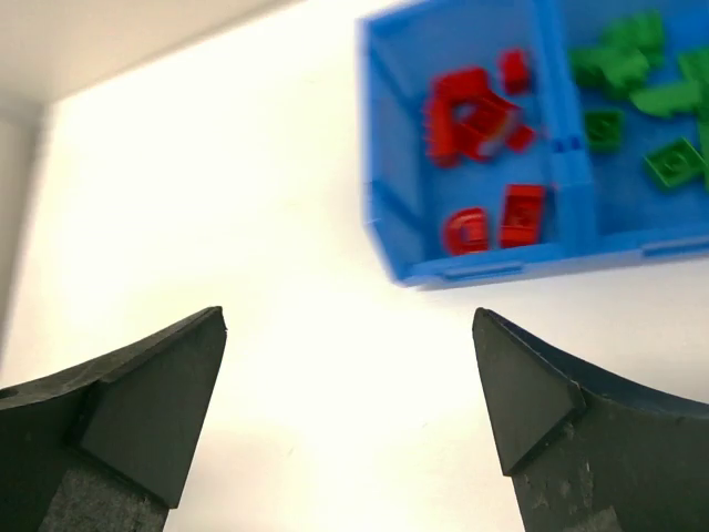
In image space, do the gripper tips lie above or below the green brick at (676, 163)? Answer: below
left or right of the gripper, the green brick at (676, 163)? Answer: right
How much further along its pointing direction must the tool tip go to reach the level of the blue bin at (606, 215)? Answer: 8 inches
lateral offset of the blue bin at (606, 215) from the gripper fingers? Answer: 8 inches to the right
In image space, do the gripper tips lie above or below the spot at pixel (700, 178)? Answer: below
